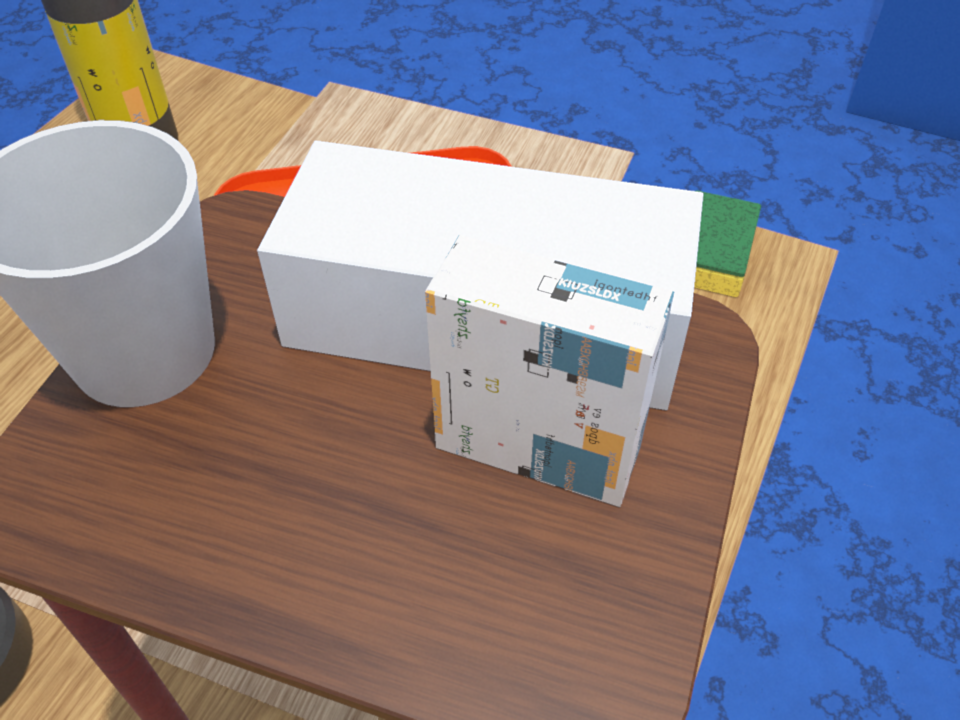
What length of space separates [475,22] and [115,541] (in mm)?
2427

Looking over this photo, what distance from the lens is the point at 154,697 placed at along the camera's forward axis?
0.45 m

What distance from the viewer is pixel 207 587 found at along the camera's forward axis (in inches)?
12.26

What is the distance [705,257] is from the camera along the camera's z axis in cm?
78.0

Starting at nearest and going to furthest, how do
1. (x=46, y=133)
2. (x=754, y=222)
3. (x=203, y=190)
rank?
(x=46, y=133)
(x=754, y=222)
(x=203, y=190)

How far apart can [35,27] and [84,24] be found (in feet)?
6.70

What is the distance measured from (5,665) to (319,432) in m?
0.35

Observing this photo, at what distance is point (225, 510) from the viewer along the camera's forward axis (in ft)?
1.08

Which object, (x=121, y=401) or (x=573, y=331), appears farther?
(x=121, y=401)

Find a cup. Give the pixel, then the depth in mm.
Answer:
(95, 214), 358 mm

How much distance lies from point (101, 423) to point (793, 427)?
1513 millimetres

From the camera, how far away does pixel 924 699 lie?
4.529 ft

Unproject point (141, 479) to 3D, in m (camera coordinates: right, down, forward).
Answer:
(-0.121, 0.043, 0.338)

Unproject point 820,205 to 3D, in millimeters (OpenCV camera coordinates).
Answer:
(744, -338, 2068)

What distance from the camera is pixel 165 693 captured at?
0.46 meters

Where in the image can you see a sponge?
[724, 243]

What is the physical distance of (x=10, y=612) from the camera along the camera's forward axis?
22.89 inches

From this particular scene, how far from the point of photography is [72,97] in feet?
7.66

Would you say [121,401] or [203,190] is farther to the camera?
[203,190]
